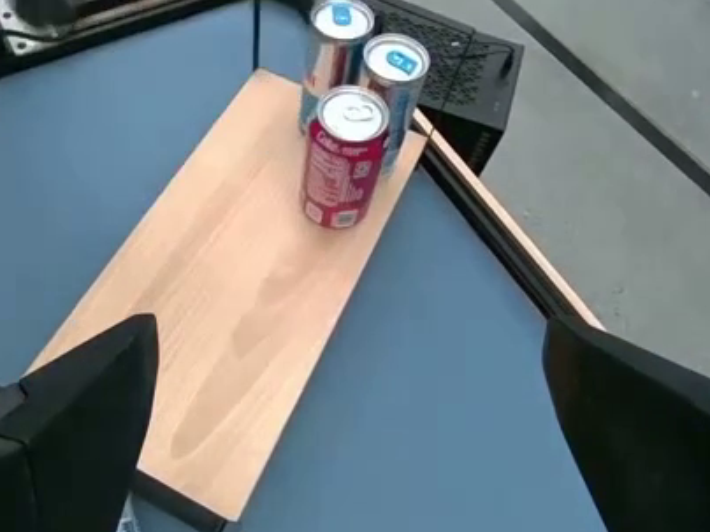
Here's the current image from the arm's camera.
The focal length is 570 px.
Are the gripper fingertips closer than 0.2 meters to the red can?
No.

